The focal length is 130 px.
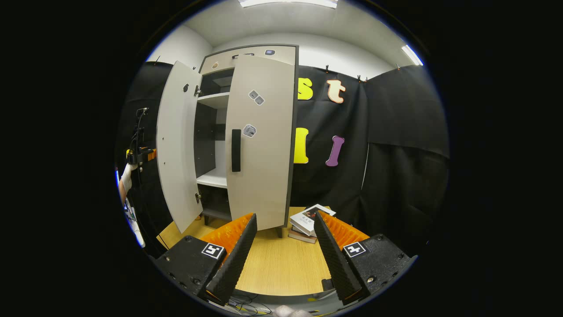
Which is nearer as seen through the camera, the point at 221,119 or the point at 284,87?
the point at 284,87

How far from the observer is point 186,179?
50.3 centimetres

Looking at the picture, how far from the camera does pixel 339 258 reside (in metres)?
0.060

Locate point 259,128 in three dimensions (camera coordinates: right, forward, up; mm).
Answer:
(-79, 454, 166)

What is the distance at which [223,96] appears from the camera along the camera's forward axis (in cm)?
45.2

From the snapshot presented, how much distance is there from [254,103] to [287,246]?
76.5 cm

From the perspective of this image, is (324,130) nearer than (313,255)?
No

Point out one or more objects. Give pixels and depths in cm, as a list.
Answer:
- counter [281,264]: 45.4 cm

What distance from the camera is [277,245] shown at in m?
0.590

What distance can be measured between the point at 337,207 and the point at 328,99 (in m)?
1.148

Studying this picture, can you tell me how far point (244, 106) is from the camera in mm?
413

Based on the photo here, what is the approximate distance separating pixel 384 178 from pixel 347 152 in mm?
437

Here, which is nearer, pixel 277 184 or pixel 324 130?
pixel 277 184

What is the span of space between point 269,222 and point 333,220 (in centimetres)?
52.9

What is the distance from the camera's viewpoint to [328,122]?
966 mm

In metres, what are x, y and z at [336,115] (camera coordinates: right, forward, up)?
(0.454, 0.947, 0.502)

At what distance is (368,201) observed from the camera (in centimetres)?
103.9

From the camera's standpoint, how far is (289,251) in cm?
55.1
